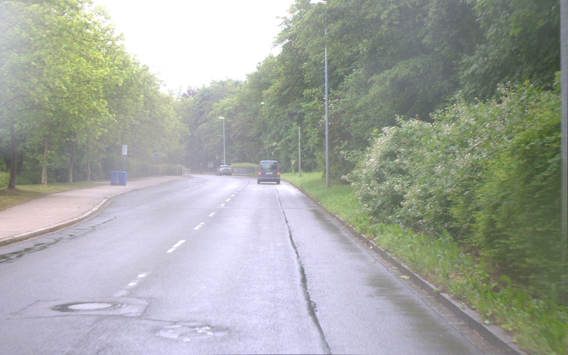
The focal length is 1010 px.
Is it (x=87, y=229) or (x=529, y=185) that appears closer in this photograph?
(x=529, y=185)

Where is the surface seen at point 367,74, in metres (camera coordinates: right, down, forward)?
(3.58, -4.13, 42.30)

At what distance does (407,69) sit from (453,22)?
267 centimetres

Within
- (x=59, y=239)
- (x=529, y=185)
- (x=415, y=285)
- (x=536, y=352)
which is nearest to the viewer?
(x=536, y=352)

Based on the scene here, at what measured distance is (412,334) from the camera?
29.9ft

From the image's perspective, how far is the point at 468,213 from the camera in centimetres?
1388

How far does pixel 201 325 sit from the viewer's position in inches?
379

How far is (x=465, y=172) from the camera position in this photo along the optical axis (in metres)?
15.3

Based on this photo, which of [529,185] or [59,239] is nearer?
[529,185]

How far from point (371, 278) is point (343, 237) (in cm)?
697

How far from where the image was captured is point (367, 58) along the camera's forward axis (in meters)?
42.7

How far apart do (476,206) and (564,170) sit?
467 cm

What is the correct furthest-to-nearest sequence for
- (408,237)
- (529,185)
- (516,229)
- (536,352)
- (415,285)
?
(408,237) → (415,285) → (516,229) → (529,185) → (536,352)

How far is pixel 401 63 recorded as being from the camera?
39160 mm

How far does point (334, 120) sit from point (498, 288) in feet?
123

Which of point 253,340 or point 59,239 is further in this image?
point 59,239

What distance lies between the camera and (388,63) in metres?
41.1

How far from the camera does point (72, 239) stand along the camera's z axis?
68.2ft

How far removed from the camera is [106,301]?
431 inches

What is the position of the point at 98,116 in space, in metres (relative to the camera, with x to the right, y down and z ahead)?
(-8.71, -2.71, 48.22)

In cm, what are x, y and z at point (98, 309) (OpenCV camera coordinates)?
(-189, 139, 1046)

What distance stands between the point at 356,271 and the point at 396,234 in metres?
4.70

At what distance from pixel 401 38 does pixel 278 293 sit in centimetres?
3183
